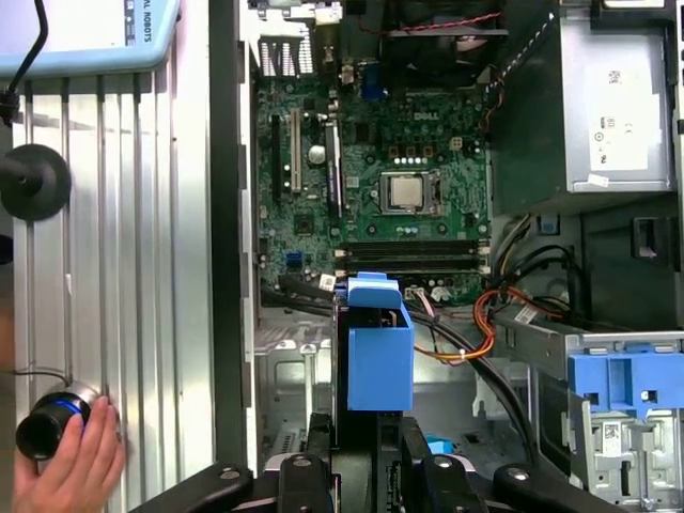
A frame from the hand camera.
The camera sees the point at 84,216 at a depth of 46.1 centimeters.
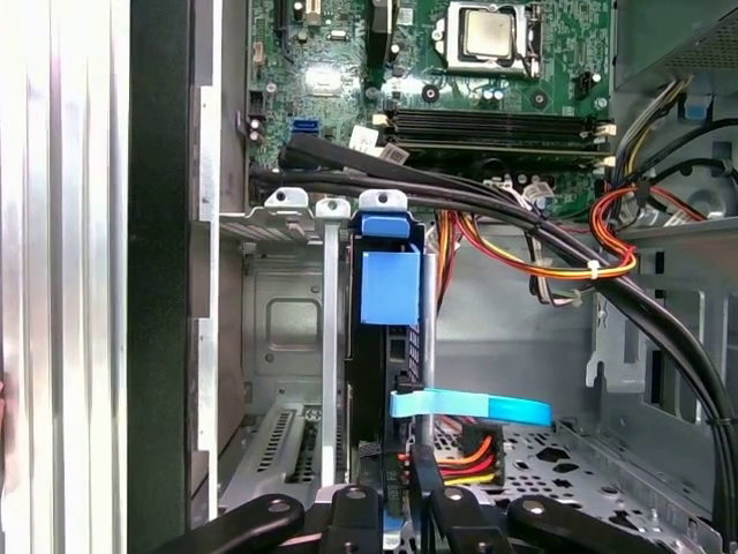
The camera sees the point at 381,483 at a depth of 16.7 centimeters.
